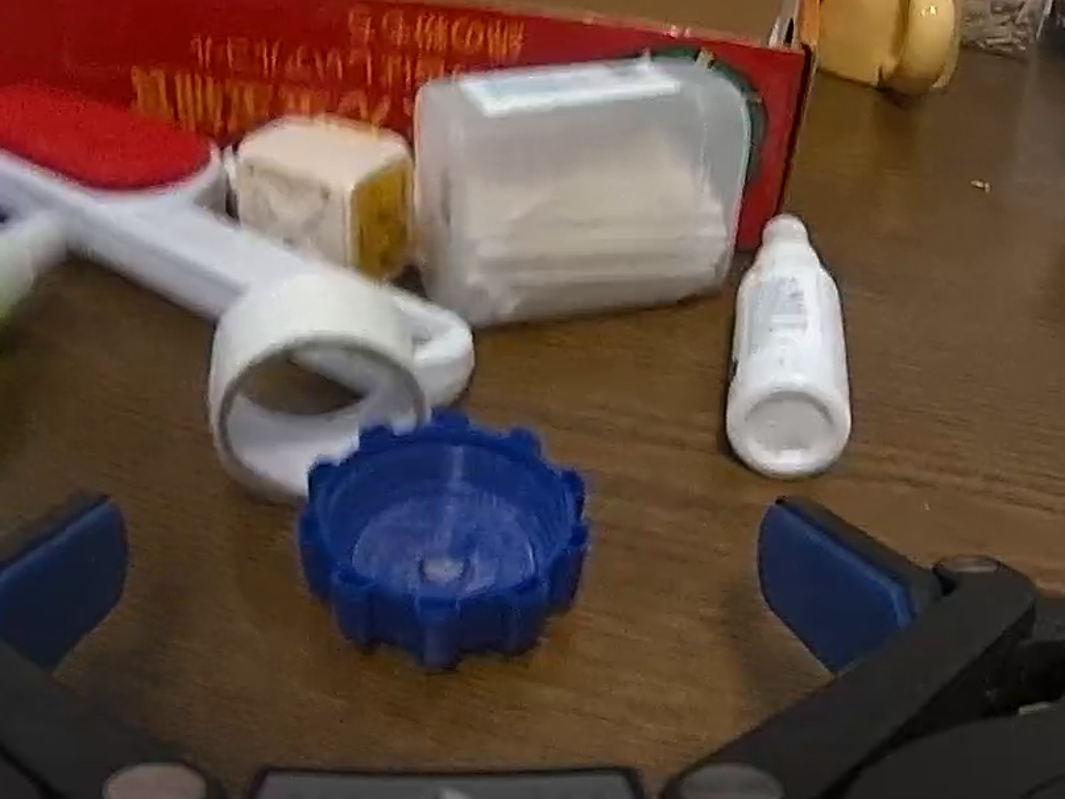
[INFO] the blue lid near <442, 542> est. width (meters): 0.05
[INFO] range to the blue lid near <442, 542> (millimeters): 183
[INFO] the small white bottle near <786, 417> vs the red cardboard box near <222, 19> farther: red cardboard box
